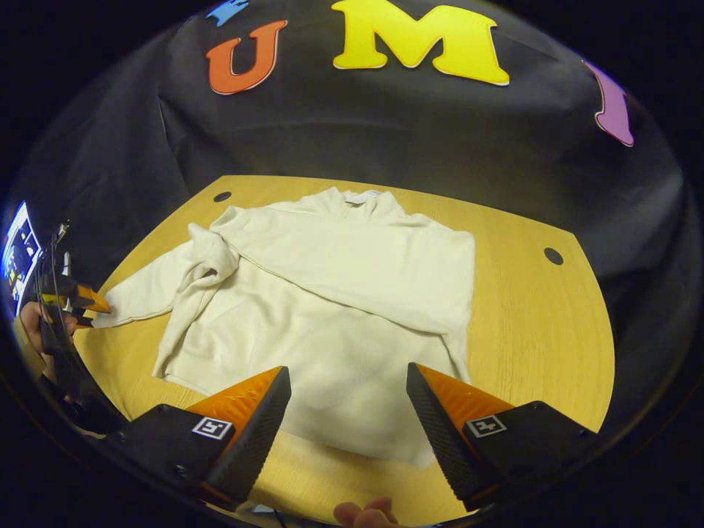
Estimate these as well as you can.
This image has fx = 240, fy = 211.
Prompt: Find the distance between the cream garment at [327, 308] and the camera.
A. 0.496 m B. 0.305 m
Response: B

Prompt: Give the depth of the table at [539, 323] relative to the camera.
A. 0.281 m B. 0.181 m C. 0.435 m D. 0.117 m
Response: A

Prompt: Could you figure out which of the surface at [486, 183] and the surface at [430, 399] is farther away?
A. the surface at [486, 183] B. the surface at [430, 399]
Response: A

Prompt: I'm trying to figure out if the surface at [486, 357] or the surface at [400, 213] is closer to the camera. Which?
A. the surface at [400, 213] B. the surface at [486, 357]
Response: B

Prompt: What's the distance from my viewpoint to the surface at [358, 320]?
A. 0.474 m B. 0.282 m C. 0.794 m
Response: B

